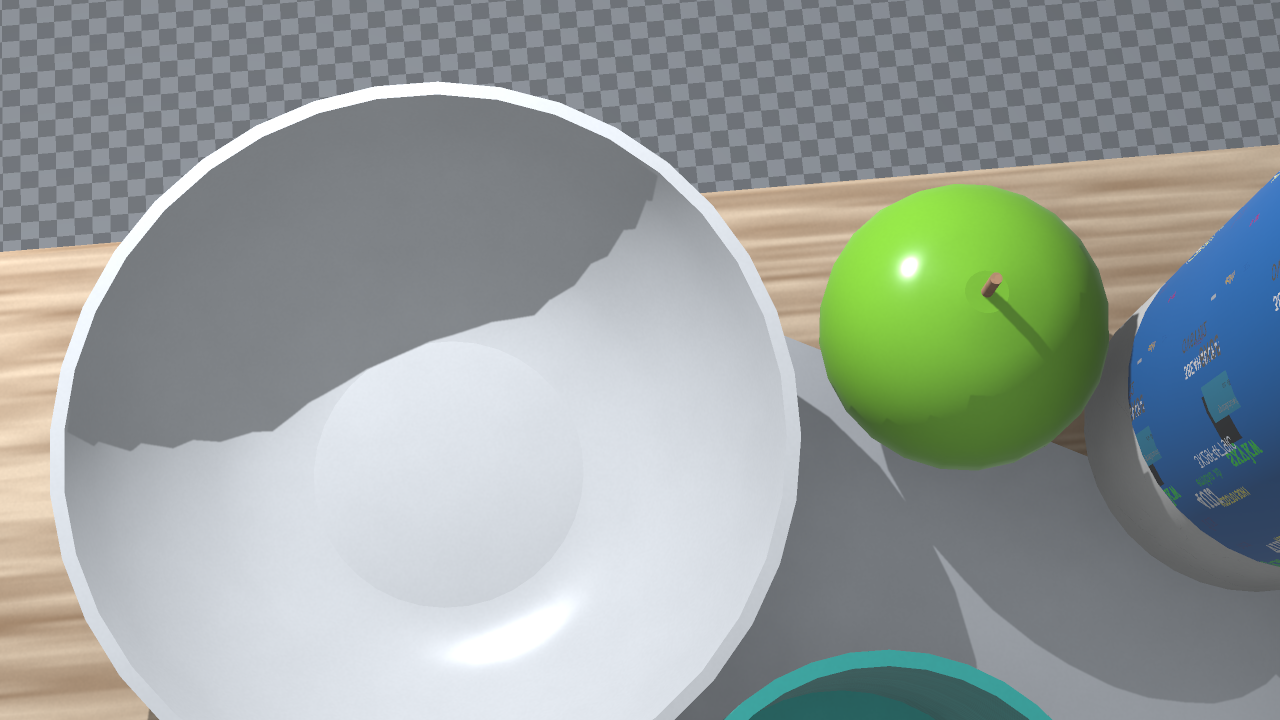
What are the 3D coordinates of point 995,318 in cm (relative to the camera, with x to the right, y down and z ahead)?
(7.4, -0.9, 37.4)

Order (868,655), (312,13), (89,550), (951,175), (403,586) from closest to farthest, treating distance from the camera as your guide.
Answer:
(868,655)
(89,550)
(403,586)
(951,175)
(312,13)

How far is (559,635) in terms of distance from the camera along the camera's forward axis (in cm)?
40.9

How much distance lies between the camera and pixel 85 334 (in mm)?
382

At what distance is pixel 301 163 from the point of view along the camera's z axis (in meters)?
0.404

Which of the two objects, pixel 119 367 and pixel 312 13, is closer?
pixel 119 367

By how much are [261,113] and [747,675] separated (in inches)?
42.67

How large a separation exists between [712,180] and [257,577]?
102.0cm

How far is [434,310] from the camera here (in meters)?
0.431

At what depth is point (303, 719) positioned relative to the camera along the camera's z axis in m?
0.388

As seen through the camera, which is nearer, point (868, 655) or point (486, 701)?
point (868, 655)

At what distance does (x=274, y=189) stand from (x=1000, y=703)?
7.66 inches

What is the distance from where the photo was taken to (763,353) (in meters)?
0.386

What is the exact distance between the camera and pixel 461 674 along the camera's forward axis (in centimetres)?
40.6

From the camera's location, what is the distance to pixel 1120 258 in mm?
440

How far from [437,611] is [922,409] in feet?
0.398

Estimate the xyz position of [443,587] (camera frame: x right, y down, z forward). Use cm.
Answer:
(-4.5, 5.3, 41.6)

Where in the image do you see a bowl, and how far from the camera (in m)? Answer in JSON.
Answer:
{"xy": [425, 423], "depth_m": 0.425}
